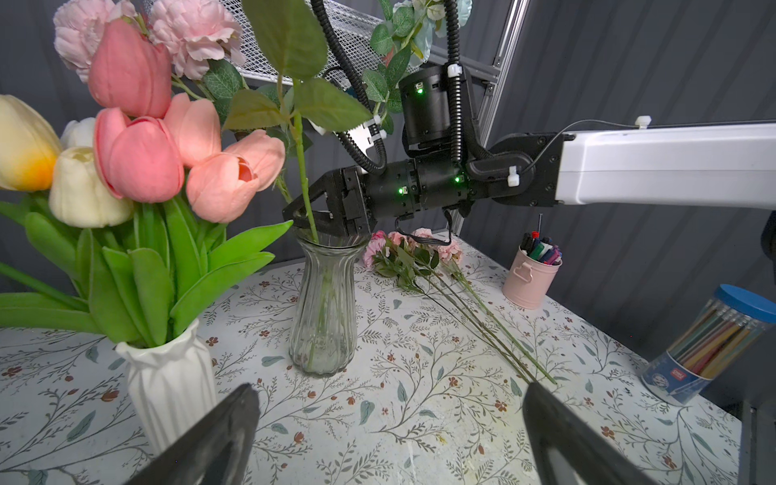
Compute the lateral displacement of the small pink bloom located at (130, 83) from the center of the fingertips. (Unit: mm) 141 millimeters to the left
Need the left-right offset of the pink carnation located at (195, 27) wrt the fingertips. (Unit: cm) 16.3 centimeters to the left
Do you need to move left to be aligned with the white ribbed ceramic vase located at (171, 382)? Yes
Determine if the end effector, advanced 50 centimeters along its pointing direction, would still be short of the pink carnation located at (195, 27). No
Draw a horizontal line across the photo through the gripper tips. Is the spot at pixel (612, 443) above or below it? Below
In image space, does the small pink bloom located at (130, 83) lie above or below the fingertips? Above
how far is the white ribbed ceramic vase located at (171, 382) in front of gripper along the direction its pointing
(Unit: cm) 8.4 centimeters
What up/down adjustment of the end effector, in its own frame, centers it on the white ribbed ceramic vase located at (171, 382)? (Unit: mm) 104 millimeters down
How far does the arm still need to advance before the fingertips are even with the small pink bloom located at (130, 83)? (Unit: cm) 10.7 centimeters
